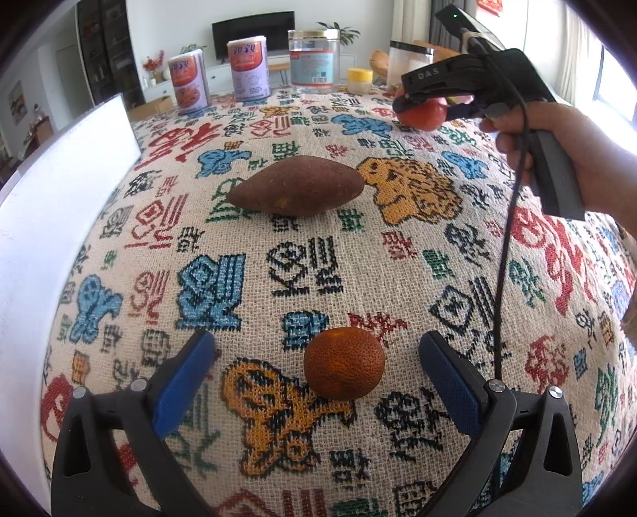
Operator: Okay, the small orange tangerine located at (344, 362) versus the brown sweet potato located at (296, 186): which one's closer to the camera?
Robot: the small orange tangerine
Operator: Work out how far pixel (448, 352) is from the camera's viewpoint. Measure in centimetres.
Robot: around 8.4 centimetres
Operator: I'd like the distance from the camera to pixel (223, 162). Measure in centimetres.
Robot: around 21.4 centimetres
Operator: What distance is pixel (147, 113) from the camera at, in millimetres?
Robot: around 1786 millimetres
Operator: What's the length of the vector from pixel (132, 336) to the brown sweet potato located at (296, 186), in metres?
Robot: around 0.133 metres
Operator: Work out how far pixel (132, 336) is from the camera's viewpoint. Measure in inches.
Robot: around 4.3 inches
